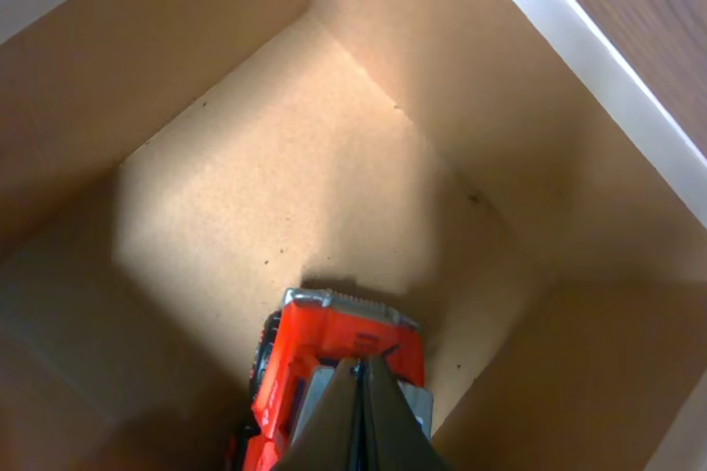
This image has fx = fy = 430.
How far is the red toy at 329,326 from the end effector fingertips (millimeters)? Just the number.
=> 48
